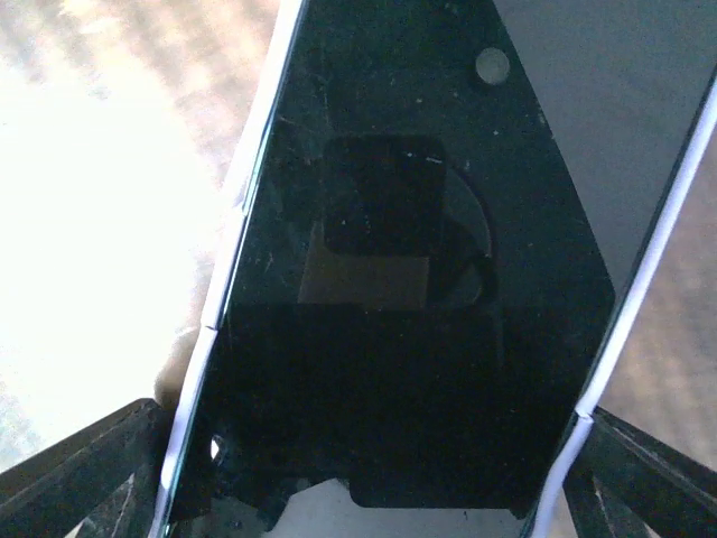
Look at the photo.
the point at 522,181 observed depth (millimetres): 80
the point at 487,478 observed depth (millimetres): 86
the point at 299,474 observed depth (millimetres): 87
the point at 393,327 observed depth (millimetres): 83
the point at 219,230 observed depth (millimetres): 89
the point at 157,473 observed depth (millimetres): 90
